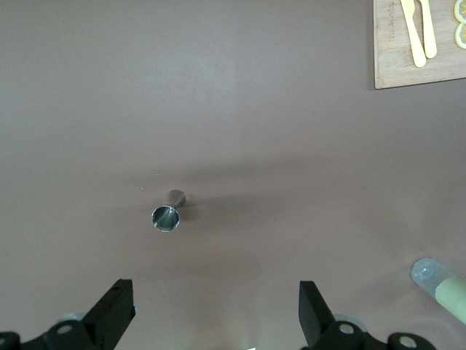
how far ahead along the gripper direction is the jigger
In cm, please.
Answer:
34.2 cm
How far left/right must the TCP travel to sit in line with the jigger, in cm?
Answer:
Left: 11.6 cm
